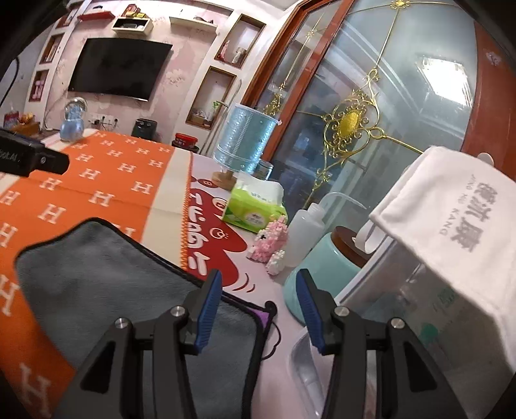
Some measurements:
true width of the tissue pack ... 0.129 metres
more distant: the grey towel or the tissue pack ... the tissue pack
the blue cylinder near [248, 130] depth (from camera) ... 0.490 metres
